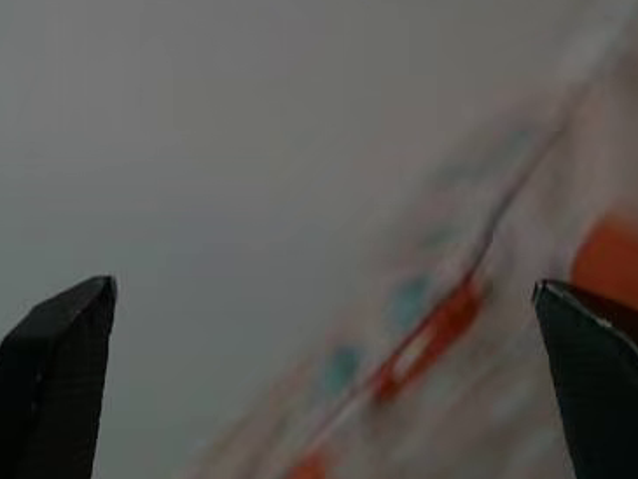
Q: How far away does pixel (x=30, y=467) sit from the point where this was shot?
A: 74 millimeters
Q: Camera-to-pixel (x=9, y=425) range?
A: 74 millimeters
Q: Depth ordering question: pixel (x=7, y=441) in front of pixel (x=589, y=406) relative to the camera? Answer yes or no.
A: Yes
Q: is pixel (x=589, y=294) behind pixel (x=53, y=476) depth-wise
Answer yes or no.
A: Yes
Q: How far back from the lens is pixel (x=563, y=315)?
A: 108 millimeters
